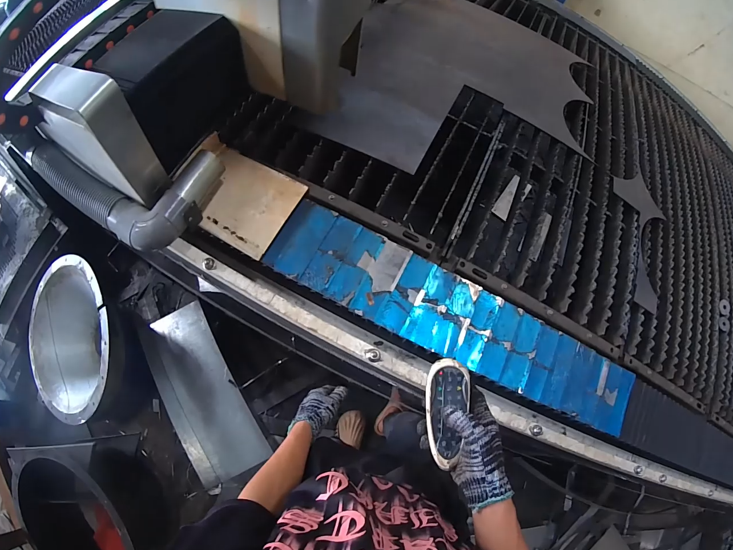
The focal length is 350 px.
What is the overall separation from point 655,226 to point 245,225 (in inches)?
58.15

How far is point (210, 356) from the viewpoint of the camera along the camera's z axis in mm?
1392

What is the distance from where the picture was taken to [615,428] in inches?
29.92

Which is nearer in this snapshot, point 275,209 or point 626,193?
point 275,209

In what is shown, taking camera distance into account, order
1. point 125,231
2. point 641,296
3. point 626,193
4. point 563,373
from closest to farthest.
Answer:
1. point 125,231
2. point 563,373
3. point 641,296
4. point 626,193

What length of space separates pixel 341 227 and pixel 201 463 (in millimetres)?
1079

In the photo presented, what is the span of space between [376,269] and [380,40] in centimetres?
89.6

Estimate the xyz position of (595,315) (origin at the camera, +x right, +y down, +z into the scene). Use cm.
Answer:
(73.3, 12.4, 94.7)

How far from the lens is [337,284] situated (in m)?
0.83

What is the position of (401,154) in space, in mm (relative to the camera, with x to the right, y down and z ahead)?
(97, -344, 960)

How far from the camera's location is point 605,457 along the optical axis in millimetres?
718

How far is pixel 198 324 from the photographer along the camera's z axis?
1.47m

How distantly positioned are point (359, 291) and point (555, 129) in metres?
0.96

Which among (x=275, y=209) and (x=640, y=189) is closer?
(x=275, y=209)

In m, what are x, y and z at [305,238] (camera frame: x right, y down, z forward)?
(-0.152, -0.090, 0.863)

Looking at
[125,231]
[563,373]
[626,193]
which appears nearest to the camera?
[125,231]

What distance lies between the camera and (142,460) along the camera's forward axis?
4.071ft

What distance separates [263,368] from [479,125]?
4.207 feet

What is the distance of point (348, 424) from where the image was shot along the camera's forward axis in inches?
51.89

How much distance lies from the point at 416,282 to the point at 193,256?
56.6cm

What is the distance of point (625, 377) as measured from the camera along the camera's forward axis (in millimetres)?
811

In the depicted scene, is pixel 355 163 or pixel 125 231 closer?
pixel 125 231

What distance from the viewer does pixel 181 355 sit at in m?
1.42
